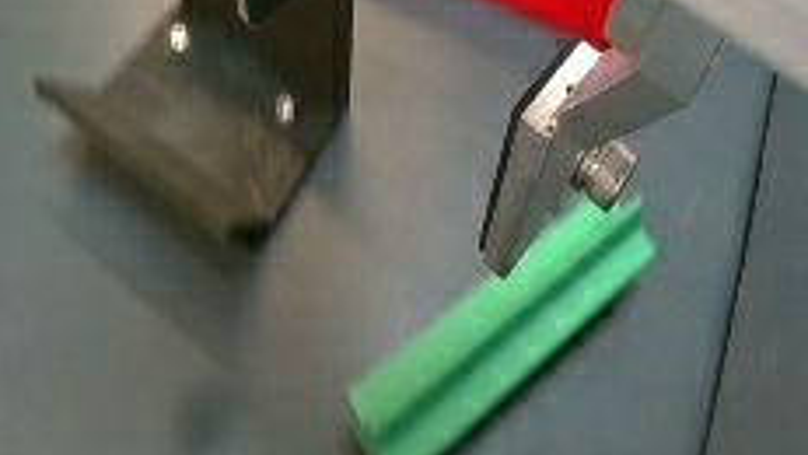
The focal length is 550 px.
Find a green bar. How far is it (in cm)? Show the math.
Location: (438, 386)
Edges: (366, 450), (637, 208)
Apparent size = sqrt((637 - 366)^2 + (450 - 208)^2) = 363 px
Actual size ≈ 14.9 cm
Depth = focal length * actual size / apparent size = 550 * 14.9 / 363 = 22.6 cm
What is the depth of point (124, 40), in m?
0.329
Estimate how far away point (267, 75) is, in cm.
31.0
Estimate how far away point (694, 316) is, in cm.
26.3
